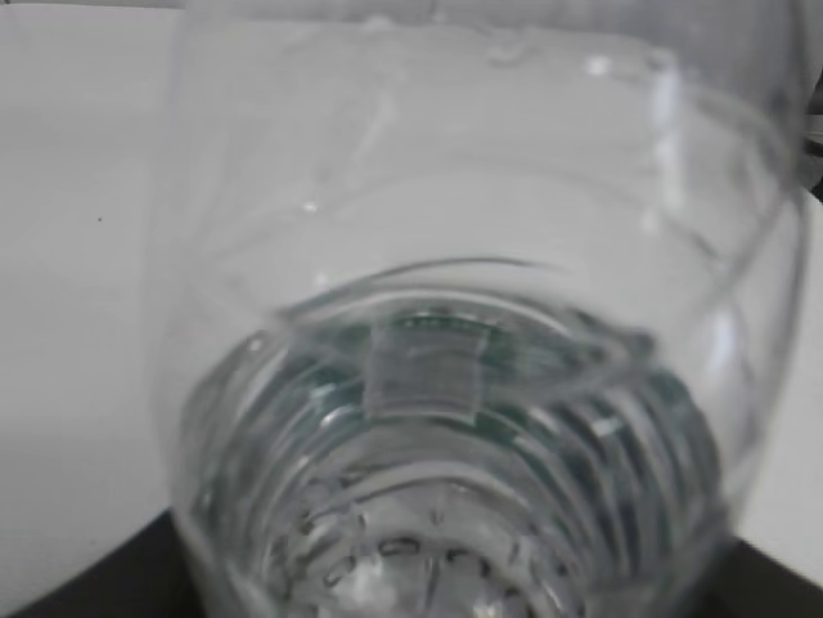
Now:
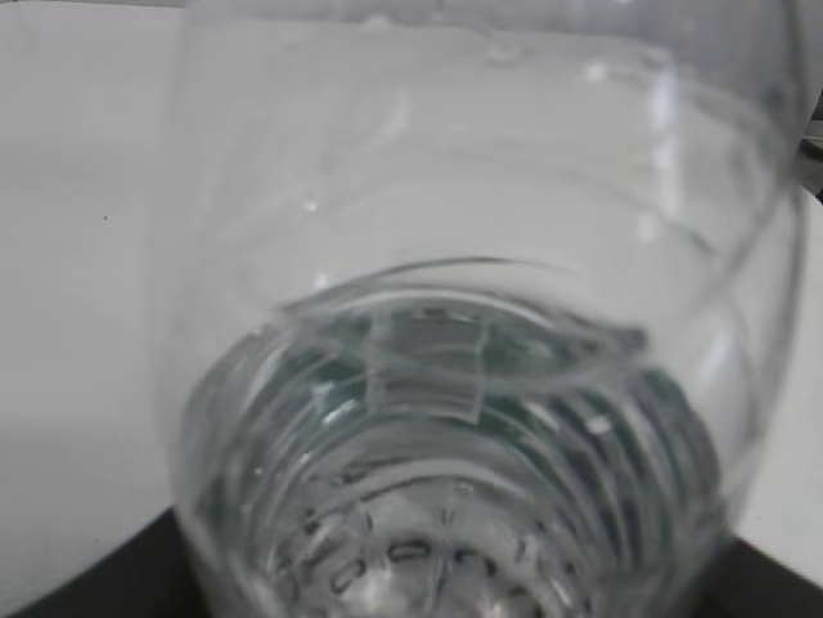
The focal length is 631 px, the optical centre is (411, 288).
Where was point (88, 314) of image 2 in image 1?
[80, 316]
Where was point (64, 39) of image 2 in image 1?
[56, 39]
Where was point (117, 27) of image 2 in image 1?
[109, 27]
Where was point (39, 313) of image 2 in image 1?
[30, 315]
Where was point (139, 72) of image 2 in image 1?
[131, 72]
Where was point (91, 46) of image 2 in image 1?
[83, 47]
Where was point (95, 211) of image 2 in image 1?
[87, 212]
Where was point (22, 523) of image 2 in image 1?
[14, 526]
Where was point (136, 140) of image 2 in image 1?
[129, 141]
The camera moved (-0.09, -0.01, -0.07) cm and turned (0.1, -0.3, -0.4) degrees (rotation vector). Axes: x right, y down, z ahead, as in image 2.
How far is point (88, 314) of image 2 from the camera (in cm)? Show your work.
Match in image 1: (80, 316)
Lens distortion: small
Without the rotation = (80, 316) rotated by (-0.1, 0.3, 0.4) degrees = (84, 315)
Disparity in x = 84 - 88 = -4 px, too small to triangulate
Depth: about 21.4 cm
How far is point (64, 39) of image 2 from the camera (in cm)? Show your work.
Match in image 1: (56, 39)
Lens distortion: small
Without the rotation = (56, 39) rotated by (-0.1, 0.3, 0.4) degrees = (62, 39)
Disparity in x = 62 - 64 = -2 px, too small to triangulate
Depth: about 44.0 cm
